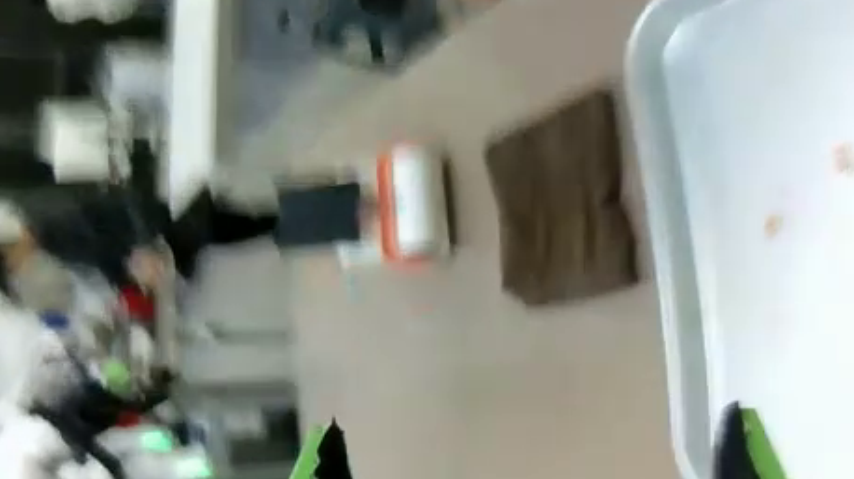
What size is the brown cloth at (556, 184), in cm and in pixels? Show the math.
Real size ≈ 15.4 cm
Endpoints: (547, 117), (573, 299)
Size in the image = √((573 - 547)² + (299 - 117)²) = 184 px
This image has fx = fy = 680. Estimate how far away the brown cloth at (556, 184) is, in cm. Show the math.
Distance = focal length · real size / size in the image = 680 · 15.4 / 184 = 56.9 cm
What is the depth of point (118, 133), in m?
4.688
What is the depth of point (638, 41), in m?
0.450
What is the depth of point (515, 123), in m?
0.606
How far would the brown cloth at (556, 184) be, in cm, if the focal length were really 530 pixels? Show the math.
Distance = focal length · real size / size in the image = 530 · 15.4 / 184 = 44.4 cm
